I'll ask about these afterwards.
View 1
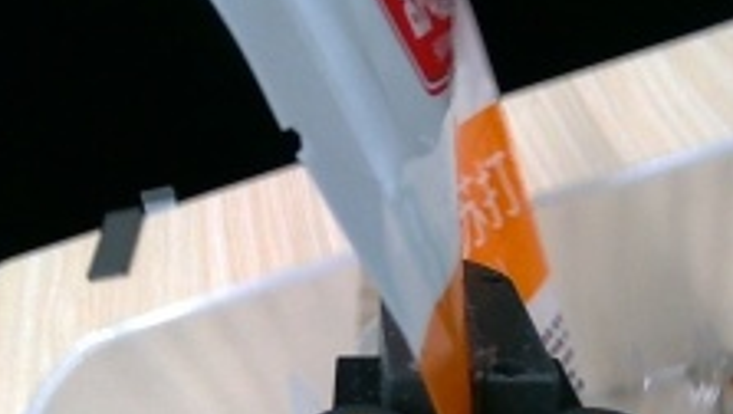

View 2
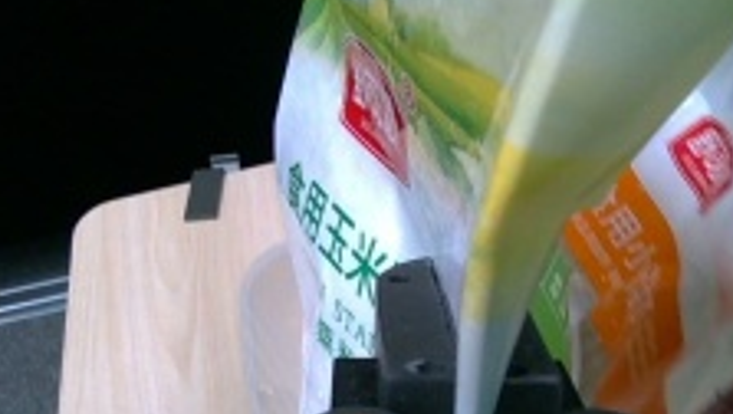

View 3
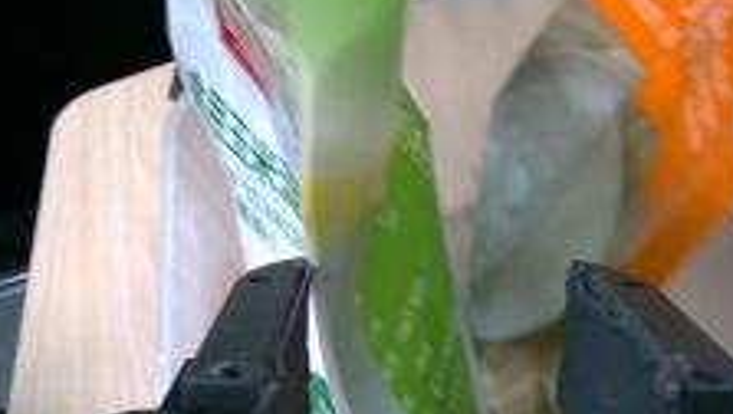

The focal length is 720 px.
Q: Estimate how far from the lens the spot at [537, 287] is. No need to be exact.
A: The camera is 19 centimetres from the spot at [537, 287].
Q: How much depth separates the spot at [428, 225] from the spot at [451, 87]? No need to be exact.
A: I'd say 7 centimetres.
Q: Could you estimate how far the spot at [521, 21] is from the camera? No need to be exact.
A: The depth is 24 centimetres.
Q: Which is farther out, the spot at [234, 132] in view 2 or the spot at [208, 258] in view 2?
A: The spot at [234, 132] in view 2 is further.
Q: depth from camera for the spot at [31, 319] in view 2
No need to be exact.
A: Roughly 124 centimetres from the viewpoint.
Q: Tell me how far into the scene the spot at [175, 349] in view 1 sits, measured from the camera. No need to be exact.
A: Depth: 20 centimetres.
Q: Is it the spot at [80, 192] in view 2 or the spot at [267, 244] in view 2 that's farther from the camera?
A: The spot at [80, 192] in view 2 is more distant.
